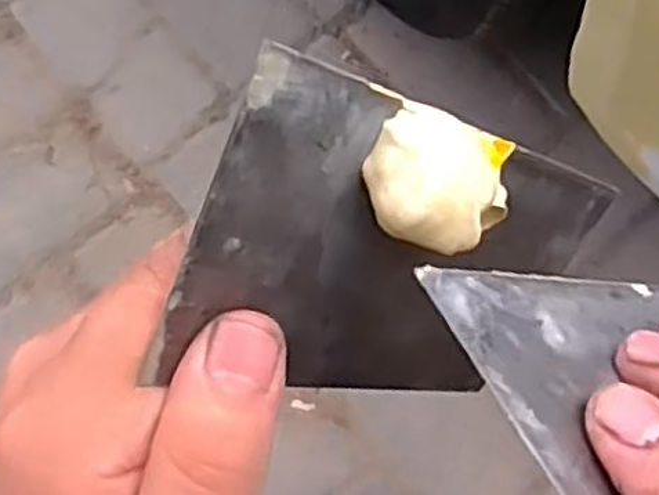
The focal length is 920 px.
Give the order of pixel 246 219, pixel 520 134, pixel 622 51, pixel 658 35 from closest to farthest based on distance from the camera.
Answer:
pixel 246 219 < pixel 658 35 < pixel 622 51 < pixel 520 134

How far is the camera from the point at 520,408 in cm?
15.3

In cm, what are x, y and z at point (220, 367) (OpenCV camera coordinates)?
(-2.2, 2.4, 18.9)

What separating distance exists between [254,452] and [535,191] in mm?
100

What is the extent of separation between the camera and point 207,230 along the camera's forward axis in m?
0.176

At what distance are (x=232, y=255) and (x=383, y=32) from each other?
2.117ft

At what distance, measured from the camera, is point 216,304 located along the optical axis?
19.0 centimetres

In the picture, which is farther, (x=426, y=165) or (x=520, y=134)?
(x=520, y=134)

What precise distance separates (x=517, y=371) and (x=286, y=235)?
0.057 metres

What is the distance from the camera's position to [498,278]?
172 mm

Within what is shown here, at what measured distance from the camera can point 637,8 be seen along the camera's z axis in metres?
0.391

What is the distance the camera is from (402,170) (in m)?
0.186

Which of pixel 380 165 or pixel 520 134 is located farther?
pixel 520 134

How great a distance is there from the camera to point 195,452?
0.182 meters

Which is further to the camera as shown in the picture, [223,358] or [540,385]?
[223,358]

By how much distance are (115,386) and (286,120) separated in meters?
0.064

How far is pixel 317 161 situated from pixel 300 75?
22 millimetres

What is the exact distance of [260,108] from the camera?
6.52 inches

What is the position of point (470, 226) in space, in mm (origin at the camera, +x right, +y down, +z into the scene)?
(29, -4, 190)

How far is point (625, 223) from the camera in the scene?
2.515 feet

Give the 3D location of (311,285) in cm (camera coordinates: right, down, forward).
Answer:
(-0.4, 0.8, 20.4)

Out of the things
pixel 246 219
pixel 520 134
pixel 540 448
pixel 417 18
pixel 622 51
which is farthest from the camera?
pixel 520 134

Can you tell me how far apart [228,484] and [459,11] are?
1.414 feet
